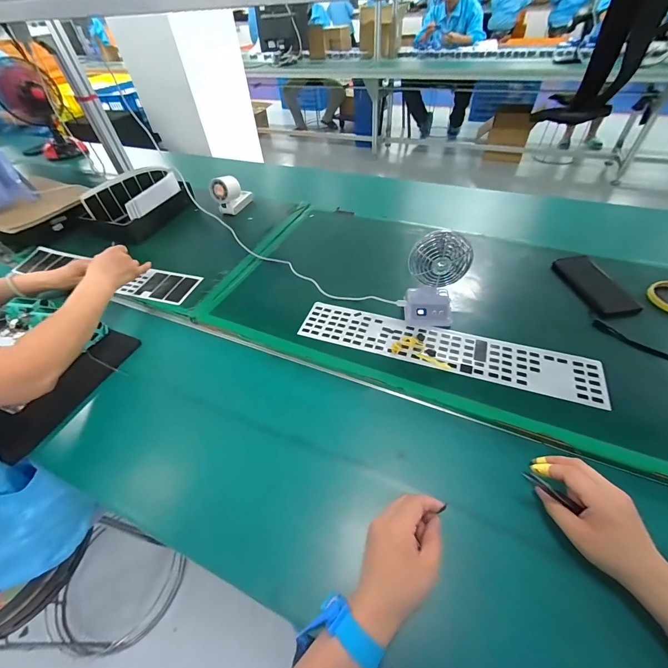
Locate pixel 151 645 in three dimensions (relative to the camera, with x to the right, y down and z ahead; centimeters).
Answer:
(-50.7, 86.4, 88.0)

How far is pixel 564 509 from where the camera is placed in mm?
343

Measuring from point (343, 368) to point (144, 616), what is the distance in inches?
40.19

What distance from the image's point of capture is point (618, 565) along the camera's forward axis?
0.295 m

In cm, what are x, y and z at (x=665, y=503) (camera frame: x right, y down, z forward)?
(38.6, 19.7, 36.9)

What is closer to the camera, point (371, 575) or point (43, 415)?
point (371, 575)

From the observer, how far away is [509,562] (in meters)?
0.366

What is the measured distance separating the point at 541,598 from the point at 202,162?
2559 mm

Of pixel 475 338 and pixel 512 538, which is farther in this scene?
pixel 475 338

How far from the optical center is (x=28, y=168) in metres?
1.593

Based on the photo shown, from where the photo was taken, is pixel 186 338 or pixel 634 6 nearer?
pixel 634 6

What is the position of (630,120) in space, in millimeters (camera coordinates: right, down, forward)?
(1786, -1287, 1911)

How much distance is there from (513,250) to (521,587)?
599 mm

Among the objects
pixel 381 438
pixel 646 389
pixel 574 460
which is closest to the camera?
pixel 574 460

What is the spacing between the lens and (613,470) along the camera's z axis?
39.2cm

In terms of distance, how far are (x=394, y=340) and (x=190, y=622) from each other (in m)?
1.029

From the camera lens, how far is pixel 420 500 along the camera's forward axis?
1.123ft

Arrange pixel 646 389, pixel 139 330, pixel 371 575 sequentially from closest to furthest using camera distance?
pixel 371 575
pixel 646 389
pixel 139 330

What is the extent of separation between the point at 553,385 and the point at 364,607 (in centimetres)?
38.3

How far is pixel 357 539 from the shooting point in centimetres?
39.1

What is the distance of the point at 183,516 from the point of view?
1.298 ft

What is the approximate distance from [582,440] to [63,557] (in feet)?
2.733

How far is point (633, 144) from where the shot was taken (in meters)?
1.861
